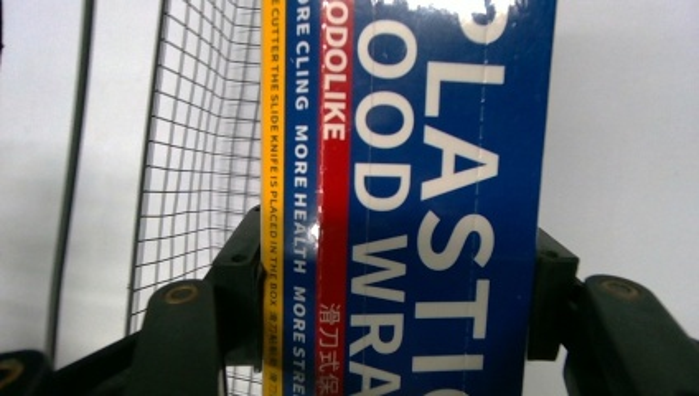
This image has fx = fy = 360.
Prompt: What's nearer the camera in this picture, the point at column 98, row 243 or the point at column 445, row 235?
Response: the point at column 445, row 235

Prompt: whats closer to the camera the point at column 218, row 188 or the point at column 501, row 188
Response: the point at column 501, row 188

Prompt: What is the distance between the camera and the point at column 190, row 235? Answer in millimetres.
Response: 262 mm

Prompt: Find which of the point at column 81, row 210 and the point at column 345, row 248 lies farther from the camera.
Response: the point at column 81, row 210

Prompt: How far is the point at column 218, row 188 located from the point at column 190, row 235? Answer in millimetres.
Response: 41 mm

